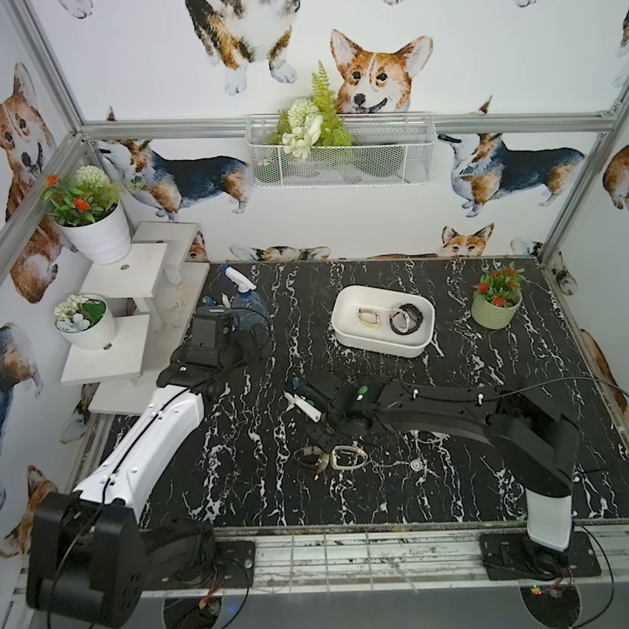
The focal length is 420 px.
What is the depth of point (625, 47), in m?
0.857
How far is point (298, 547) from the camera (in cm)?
78.2
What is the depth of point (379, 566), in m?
0.757
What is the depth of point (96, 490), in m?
0.434
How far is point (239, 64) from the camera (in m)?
0.864
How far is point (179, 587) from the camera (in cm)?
72.8
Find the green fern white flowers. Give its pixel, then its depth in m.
(306, 124), 0.809 m
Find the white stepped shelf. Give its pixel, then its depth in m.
(128, 374), 0.827 m
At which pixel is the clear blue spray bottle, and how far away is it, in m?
(232, 275), 0.969 m
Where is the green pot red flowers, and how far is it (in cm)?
(498, 297), 101.2 cm
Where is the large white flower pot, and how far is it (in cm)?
(88, 204), 82.1 cm
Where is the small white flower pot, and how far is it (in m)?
(86, 321), 0.809 m
